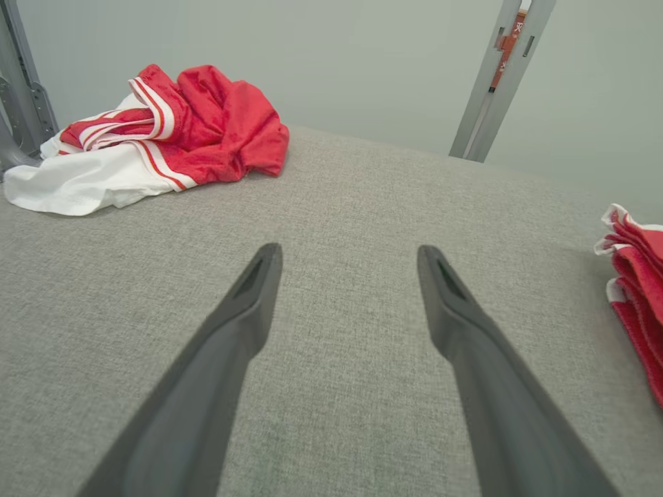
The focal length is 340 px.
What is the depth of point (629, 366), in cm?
20.3
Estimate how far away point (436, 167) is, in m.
0.39
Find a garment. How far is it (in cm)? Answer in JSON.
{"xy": [192, 133], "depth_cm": 30.4}
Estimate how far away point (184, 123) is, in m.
0.30
